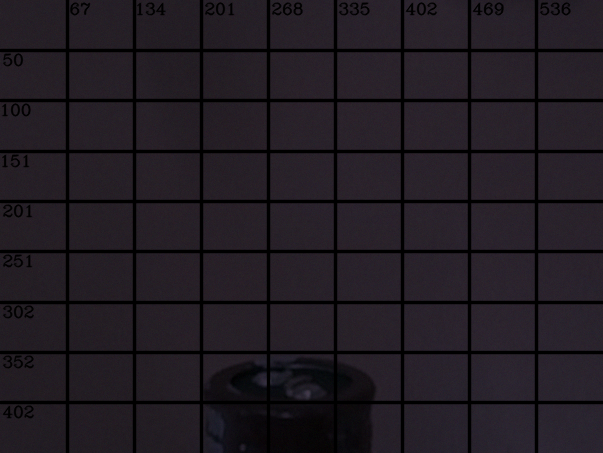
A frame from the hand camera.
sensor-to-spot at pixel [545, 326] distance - 12 inches
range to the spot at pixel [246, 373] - 6 inches
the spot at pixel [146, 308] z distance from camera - 13 inches
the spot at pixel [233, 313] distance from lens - 12 inches
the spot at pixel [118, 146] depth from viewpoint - 12 inches
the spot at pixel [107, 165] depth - 12 inches
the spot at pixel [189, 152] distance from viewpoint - 12 inches
